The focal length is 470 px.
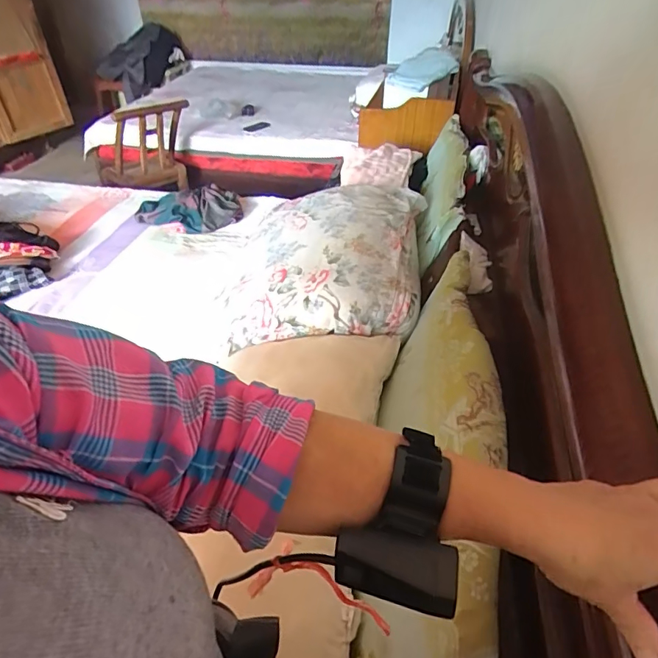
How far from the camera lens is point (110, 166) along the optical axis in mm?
2555

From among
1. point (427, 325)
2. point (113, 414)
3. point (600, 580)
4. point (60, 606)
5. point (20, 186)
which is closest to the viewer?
point (60, 606)

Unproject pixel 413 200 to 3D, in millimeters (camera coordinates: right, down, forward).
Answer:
(226, -345, 1249)

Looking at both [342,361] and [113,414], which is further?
[342,361]

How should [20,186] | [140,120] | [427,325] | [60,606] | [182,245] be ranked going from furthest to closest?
1. [140,120]
2. [20,186]
3. [182,245]
4. [427,325]
5. [60,606]

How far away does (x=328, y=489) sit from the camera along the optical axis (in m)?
0.287

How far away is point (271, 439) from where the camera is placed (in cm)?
28.5

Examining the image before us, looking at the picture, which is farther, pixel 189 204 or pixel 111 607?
pixel 189 204

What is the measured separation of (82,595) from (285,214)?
1.052 metres

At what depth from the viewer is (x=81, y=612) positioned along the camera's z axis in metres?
0.169

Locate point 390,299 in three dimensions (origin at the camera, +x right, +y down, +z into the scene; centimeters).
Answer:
(12.5, -5.9, 94.6)

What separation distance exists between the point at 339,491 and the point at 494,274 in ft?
2.730

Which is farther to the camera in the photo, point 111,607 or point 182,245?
point 182,245

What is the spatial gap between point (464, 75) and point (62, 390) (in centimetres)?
178.6

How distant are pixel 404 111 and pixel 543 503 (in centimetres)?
168.1

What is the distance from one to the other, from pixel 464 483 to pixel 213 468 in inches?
6.04

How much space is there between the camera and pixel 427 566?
0.259 meters

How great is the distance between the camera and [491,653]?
0.423 m

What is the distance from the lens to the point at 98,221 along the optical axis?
185.9cm

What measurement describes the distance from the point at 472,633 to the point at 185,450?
349 mm

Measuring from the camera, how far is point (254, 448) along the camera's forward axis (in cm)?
28.0

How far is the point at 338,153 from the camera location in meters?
2.305

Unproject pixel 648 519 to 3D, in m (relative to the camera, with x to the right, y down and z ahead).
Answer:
(0.196, 0.117, 0.286)
